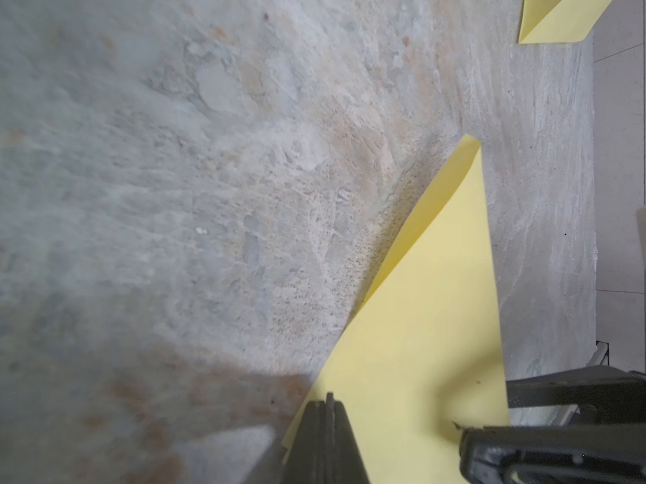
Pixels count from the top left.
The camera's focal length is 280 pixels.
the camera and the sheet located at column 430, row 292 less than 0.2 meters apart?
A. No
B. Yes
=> B
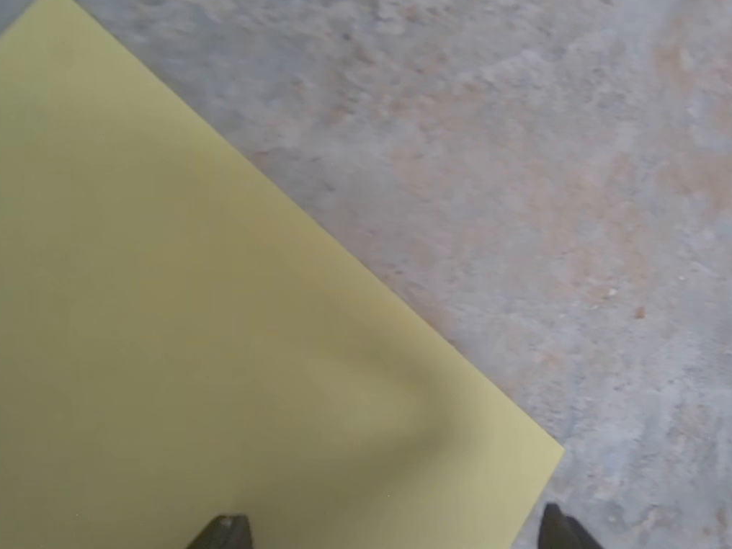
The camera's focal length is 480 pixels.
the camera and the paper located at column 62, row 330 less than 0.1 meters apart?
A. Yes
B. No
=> A
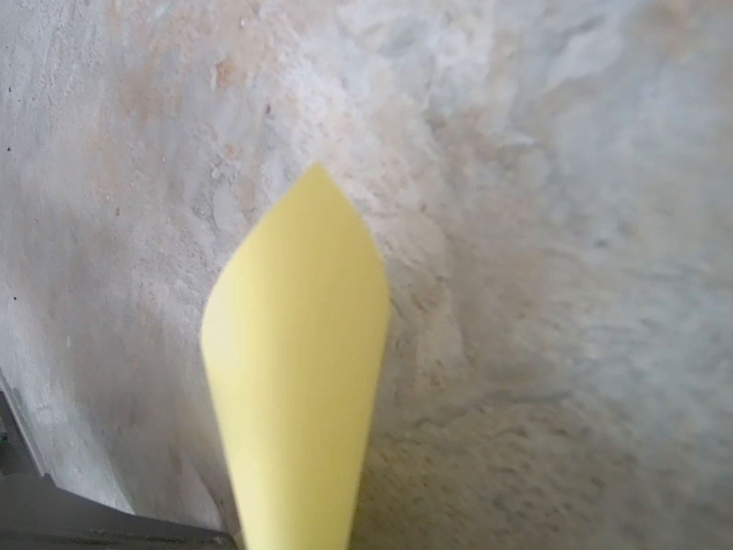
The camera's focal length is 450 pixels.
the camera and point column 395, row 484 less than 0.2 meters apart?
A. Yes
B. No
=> A
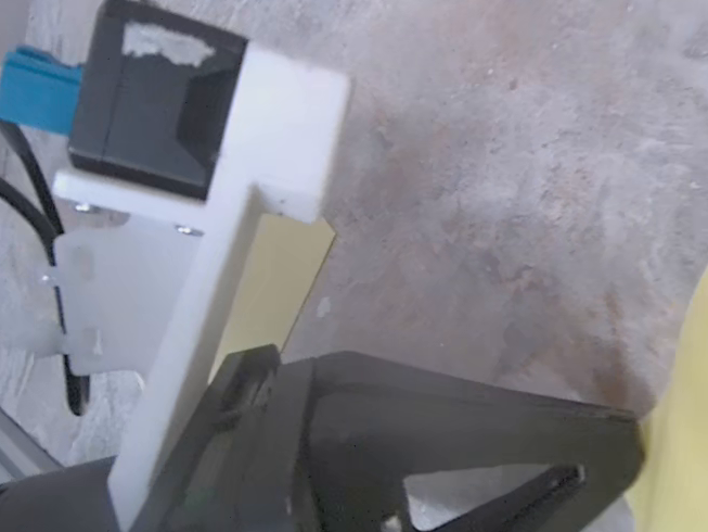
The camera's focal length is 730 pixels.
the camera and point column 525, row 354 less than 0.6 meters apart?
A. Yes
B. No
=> A
